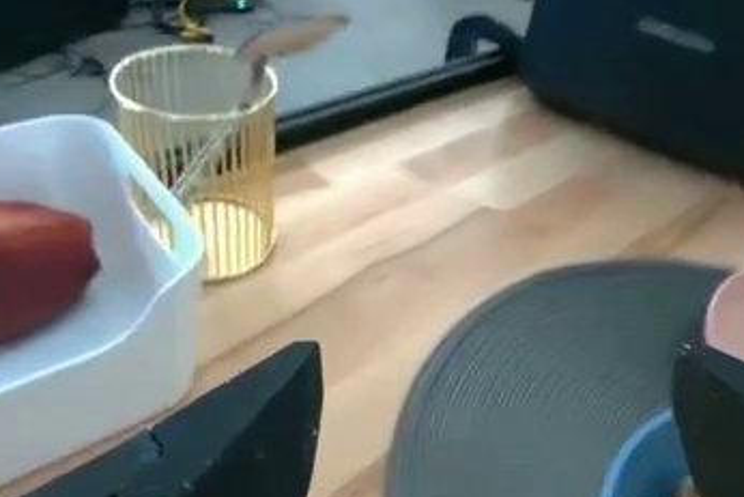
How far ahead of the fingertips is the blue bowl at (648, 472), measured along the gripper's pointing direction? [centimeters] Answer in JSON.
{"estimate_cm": 11.8}
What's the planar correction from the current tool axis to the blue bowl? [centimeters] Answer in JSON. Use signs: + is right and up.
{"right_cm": 6.8, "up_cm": -11.0}
